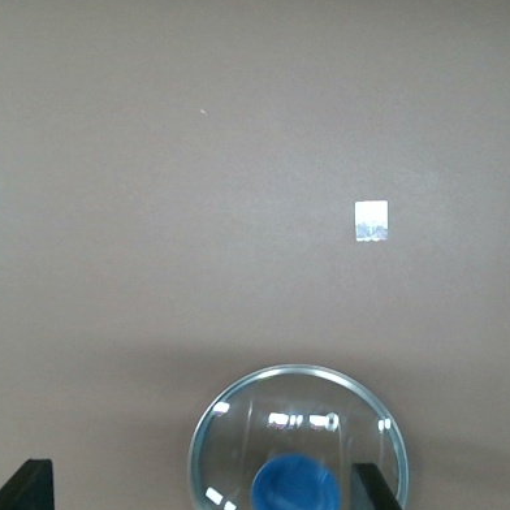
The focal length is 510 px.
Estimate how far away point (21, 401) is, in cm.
43.2
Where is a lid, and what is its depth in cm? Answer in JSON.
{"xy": [295, 470], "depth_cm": 35.5}
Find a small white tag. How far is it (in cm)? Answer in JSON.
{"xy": [372, 220], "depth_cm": 39.2}
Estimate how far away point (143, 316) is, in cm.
41.7
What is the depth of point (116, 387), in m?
0.421
